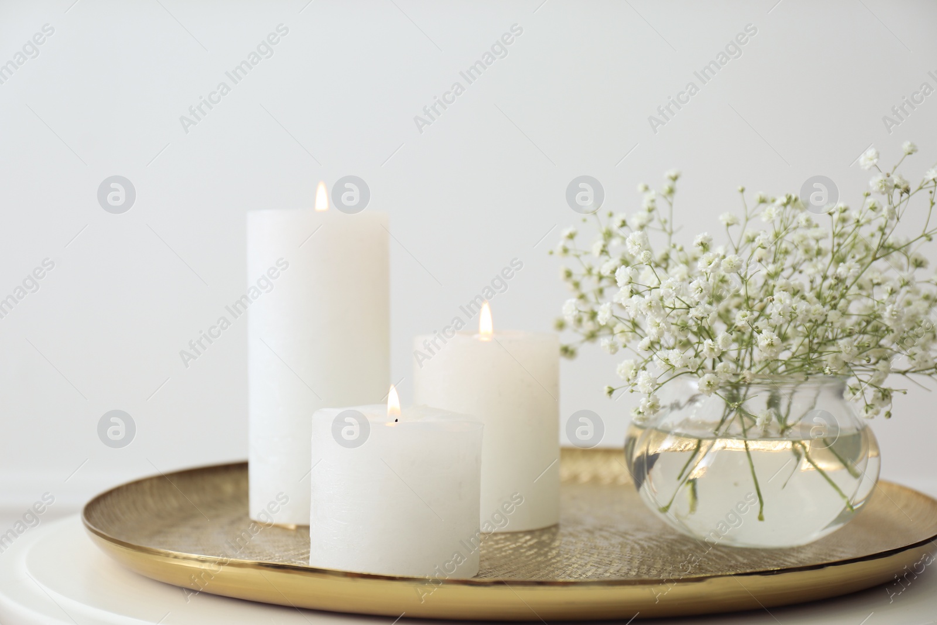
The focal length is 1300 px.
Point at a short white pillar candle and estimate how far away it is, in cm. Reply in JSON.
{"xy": [504, 413], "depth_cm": 66.1}
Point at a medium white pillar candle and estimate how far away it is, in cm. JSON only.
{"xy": [309, 337], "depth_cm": 66.0}
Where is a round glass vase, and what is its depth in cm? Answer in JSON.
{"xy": [754, 461], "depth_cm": 58.0}
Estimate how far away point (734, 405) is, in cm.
58.8
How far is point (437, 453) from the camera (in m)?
0.557
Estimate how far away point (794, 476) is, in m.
0.579
